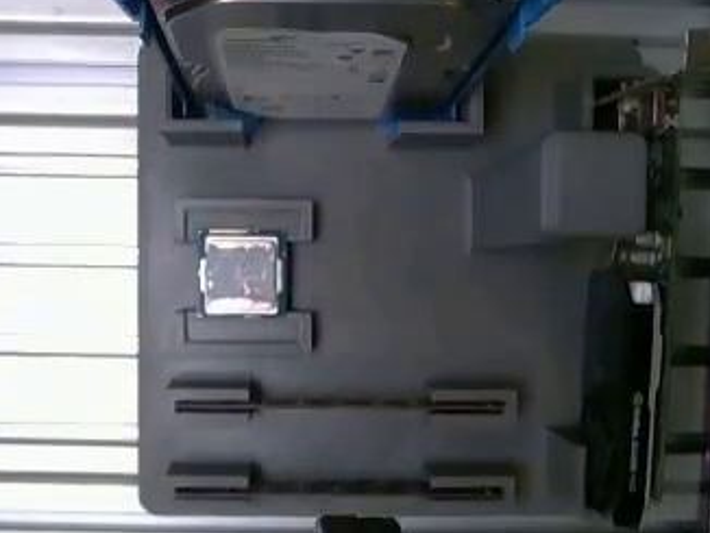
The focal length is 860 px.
Which is safer from a crop that removes the bottom part of the photo, the green expansion card near x=623, y=390 or the processor chip near x=242, y=275?

the processor chip

Mirror the photo across its vertical centre line. From the green expansion card near x=623, y=390, which way is the processor chip near x=242, y=275 now, right or left?

right

Which side of centre would the processor chip near x=242, y=275 appear on in a copy of this photo wrongly mirrored left-to-right twice, right or left?

left

